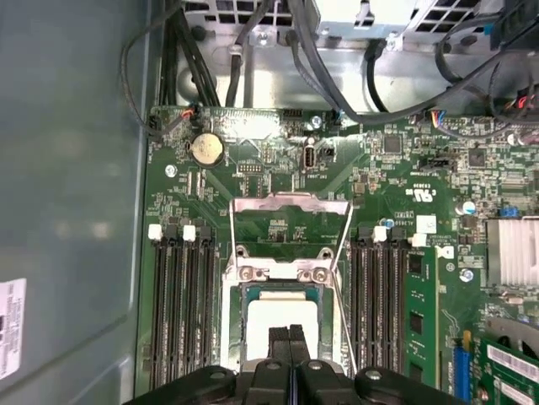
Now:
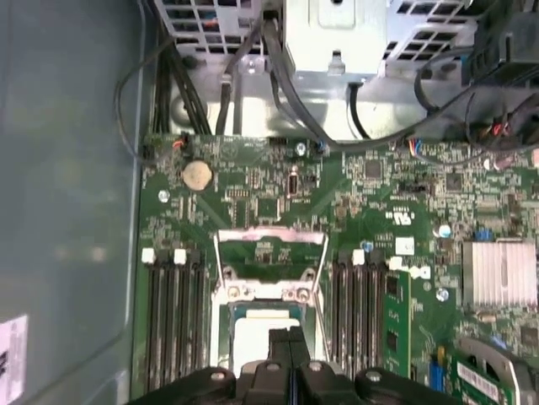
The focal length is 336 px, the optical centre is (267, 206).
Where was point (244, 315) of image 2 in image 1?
[257, 297]
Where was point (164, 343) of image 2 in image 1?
[171, 327]
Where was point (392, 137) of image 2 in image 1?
[414, 109]
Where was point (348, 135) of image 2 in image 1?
[365, 109]
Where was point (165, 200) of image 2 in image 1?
[172, 175]
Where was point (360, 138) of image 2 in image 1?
[378, 112]
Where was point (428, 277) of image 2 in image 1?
[451, 257]
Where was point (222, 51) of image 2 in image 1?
[233, 21]
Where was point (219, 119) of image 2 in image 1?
[229, 92]
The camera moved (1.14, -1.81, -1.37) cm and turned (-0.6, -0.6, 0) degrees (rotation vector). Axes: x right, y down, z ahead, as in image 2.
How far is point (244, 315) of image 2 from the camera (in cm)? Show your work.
Same point in image 1: (257, 297)
Lens distortion: small
Without the rotation = (257, 297) rotated by (0.6, 0.6, 0) degrees = (261, 293)
Parallax in y = 293 − 315 = -22 px
Pixels from centre = 293 − 206 = 87 px
Depth = (focal length × move down − pixels from centre × move ahead) ÷ parallax = (336 × (-1.81) − 87 × (-1.37)) ÷ (-22) = (-608.16 − (-119.19)) ÷ (-22) = -488.97 ÷ (-22) = 22.2 cm
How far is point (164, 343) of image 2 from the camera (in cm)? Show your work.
Same point in image 1: (171, 327)
Lens distortion: small
Without the rotation = (171, 327) rotated by (0.6, 0.6, 0) degrees = (175, 323)
Parallax in y = 323 − 343 = -20 px
Pixels from centre = 323 − 206 = 117 px
Depth = (focal length × move down − pixels from centre × move ahead) ÷ parallax = (336 × (-1.81) − 117 × (-1.37)) ÷ (-20) = (-608.16 − (-160.29)) ÷ (-20) = -447.87 ÷ (-20) = 22.4 cm
